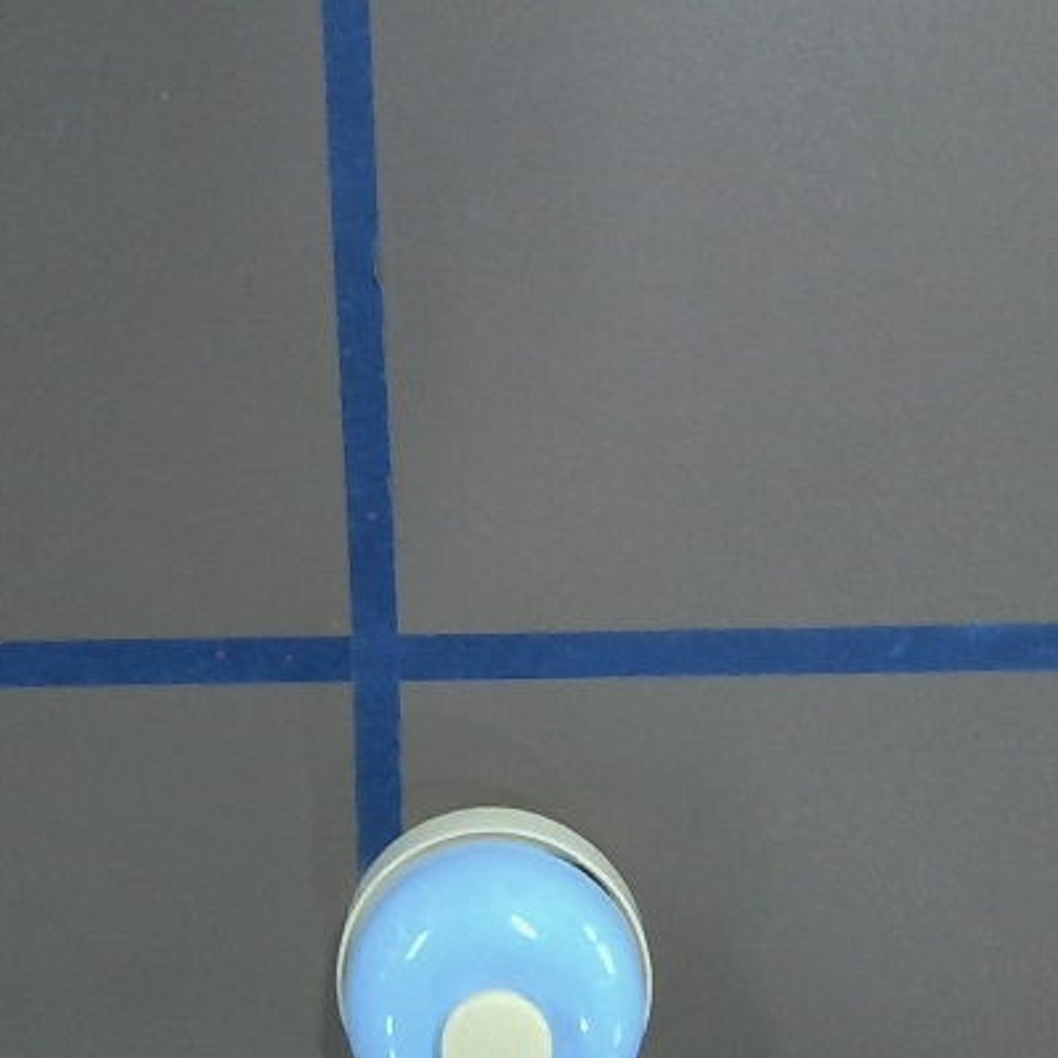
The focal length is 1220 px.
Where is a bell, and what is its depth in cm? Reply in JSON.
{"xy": [491, 1000], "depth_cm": 21.9}
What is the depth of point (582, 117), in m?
0.252
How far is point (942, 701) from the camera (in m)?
0.254
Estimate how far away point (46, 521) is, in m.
0.262
